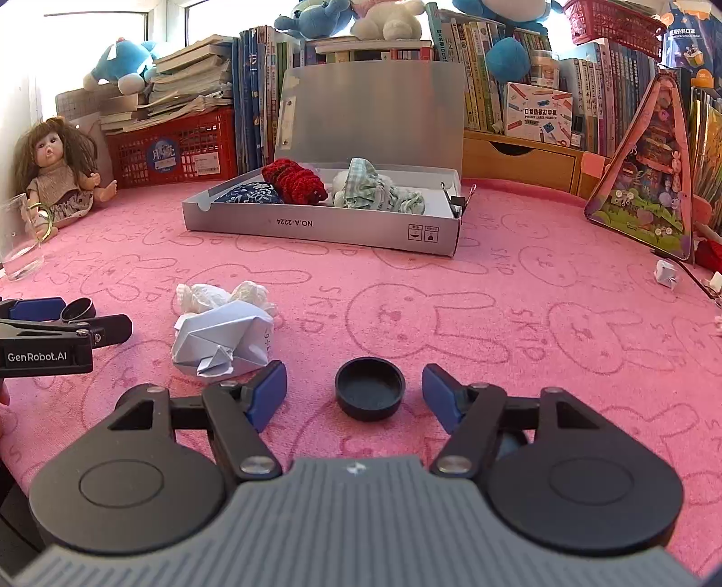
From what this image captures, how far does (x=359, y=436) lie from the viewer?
0.457 ft

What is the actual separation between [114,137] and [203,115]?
29.1 cm

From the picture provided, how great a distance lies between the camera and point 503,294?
237 millimetres

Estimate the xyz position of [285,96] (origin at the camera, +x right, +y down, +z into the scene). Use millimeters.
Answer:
(-126, -333, 514)

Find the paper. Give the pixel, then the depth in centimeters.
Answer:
[226,339], 15.4 centimeters

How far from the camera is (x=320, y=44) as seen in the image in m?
0.48

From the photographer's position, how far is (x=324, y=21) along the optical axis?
47.6cm

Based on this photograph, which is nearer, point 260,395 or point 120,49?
point 260,395

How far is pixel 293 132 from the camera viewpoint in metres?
0.53

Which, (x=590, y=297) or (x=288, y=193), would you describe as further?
(x=288, y=193)

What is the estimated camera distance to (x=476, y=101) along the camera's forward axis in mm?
506

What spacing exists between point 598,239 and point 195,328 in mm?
432

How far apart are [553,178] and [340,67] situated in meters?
0.40

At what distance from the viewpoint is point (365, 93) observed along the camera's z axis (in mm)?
488

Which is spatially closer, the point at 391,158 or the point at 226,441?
the point at 226,441

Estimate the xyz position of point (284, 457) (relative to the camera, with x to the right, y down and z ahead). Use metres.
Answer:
(-0.031, 0.073, 0.129)

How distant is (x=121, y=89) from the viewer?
0.49m

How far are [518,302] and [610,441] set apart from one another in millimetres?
187
